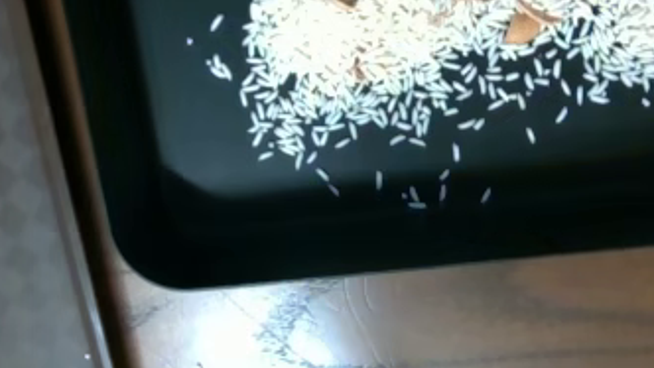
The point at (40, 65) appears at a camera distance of 0.244 meters.
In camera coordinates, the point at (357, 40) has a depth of 0.238 meters.
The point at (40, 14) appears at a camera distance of 0.242 meters.
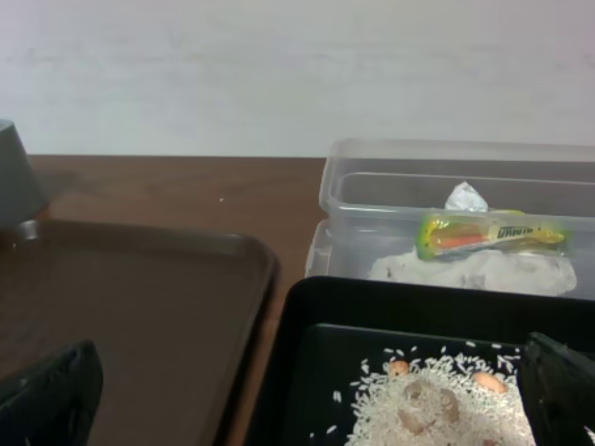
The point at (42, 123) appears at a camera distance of 0.619 meters.
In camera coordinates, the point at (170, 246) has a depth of 0.421 meters.
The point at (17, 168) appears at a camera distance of 0.468 meters.
